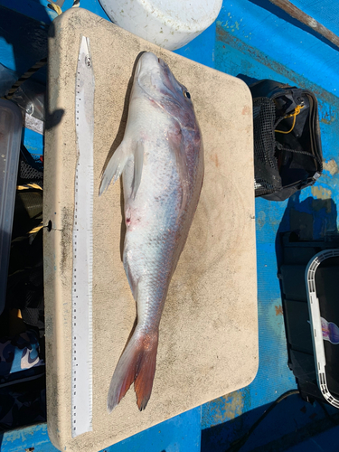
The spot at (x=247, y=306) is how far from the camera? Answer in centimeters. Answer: 61.5 cm.
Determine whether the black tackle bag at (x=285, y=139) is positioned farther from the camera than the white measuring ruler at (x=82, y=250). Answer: Yes.
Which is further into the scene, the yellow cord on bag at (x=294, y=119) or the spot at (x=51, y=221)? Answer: The yellow cord on bag at (x=294, y=119).
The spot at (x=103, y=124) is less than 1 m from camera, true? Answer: Yes.
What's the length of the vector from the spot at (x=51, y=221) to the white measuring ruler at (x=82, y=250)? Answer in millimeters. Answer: 57 mm.
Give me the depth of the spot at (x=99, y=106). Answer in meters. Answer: 0.491 m.
